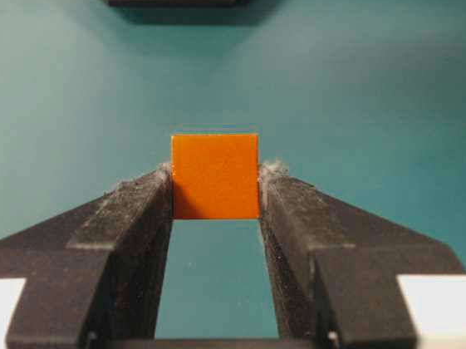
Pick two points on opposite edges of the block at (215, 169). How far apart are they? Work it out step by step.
Actual span ≈ 2.3 cm
Edge pixels: (215, 135), (215, 218)
Span in the image = 218 - 135 = 83 px
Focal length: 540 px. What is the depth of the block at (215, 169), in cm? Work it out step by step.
Depth = focal length * actual span / span in the image = 540 * 2.3 / 83 = 15.0 cm
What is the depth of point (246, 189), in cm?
14.6
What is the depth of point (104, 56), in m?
0.338
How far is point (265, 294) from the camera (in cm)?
28.0
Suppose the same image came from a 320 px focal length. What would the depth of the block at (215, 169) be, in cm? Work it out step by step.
Depth = focal length * actual span / span in the image = 320 * 2.3 / 83 = 8.9 cm
